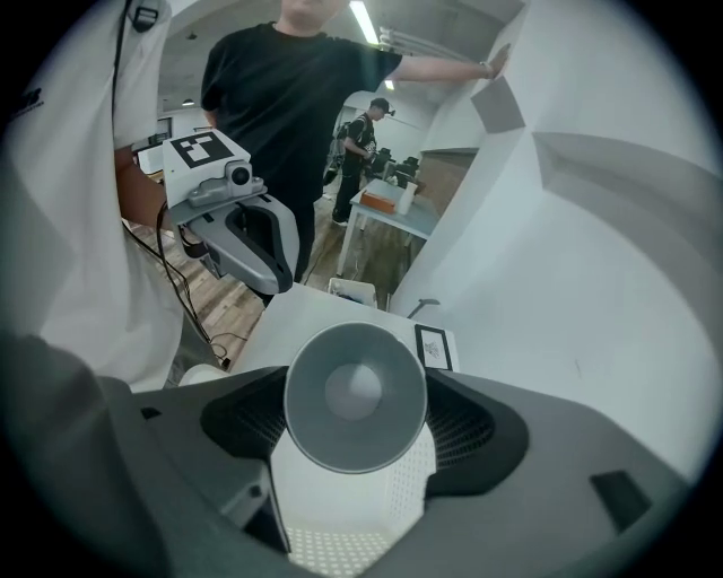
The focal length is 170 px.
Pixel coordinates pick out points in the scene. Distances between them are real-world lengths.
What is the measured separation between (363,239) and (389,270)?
1.993ft

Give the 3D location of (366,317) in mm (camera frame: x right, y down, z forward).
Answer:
(19, 89, 485)

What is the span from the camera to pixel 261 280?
0.111 metres

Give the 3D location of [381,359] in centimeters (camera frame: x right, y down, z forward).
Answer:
(1.2, 4.2, 9.4)

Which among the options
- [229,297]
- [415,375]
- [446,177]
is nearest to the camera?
[415,375]

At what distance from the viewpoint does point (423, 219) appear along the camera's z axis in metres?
1.329

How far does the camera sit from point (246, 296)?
1198 millimetres

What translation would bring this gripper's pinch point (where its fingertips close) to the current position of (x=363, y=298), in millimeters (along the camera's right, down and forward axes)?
(31, 39, 1223)

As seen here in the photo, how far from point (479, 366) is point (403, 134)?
5812mm

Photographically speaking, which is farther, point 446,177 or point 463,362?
point 446,177

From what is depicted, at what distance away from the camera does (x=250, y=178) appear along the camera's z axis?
0.132 m

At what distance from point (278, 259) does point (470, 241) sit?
772mm

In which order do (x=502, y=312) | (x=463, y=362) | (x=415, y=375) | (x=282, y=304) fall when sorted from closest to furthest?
(x=415, y=375) < (x=282, y=304) < (x=502, y=312) < (x=463, y=362)

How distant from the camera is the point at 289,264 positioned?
124 millimetres

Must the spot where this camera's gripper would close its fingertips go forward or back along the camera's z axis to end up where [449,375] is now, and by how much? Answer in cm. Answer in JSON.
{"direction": "back", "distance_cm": 3.5}

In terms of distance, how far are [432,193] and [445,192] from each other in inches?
22.97

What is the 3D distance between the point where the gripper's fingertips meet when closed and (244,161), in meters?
0.203

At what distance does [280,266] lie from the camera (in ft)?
0.393

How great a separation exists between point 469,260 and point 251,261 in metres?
0.836

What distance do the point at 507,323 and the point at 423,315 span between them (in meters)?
0.560

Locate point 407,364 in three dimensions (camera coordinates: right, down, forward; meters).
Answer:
(0.025, 0.041, 0.085)

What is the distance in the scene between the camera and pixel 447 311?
90.6 centimetres

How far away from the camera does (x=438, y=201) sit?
66.83 inches

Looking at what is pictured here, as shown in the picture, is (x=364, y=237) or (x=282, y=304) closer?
(x=282, y=304)

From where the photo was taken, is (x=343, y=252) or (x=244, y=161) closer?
(x=244, y=161)

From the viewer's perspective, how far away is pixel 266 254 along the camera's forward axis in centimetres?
11.9

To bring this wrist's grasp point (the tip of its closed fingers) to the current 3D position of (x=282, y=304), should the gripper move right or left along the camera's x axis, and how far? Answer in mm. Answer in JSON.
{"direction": "left", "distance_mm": 205}
